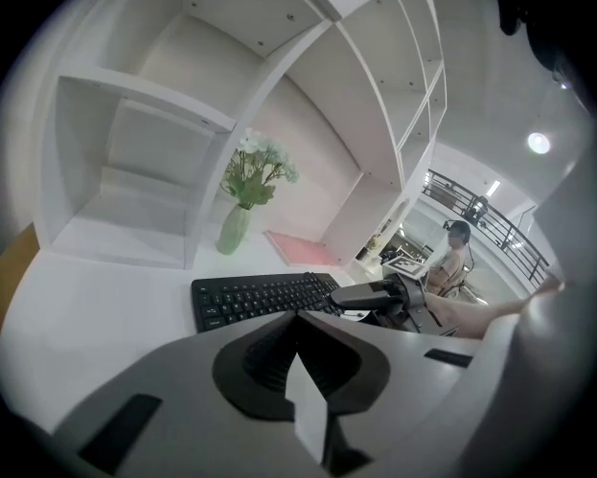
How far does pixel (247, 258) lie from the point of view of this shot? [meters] 0.373
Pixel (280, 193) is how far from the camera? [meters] 0.520
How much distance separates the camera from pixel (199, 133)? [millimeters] 271
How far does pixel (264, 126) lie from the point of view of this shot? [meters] 0.350
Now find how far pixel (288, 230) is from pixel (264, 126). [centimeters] 41.8
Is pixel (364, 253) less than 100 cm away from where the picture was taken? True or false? False
